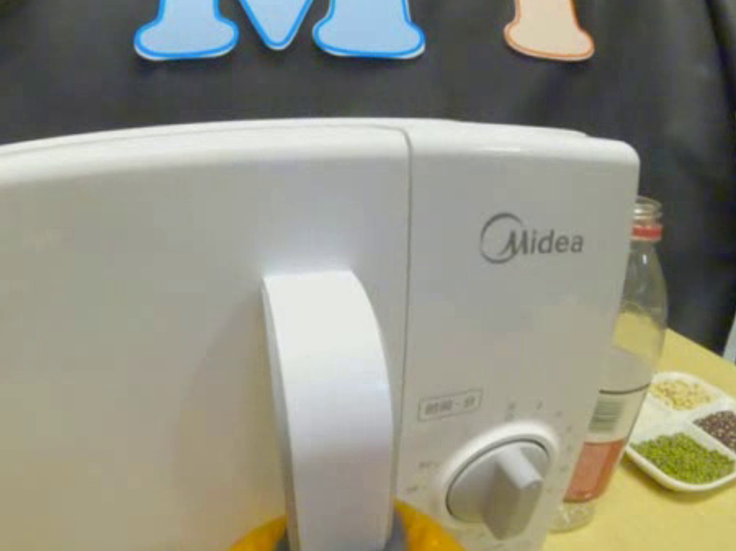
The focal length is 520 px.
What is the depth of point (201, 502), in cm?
13.3
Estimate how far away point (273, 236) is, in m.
0.110
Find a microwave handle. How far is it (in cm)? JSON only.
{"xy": [324, 407], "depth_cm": 9.9}
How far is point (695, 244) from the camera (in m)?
0.739
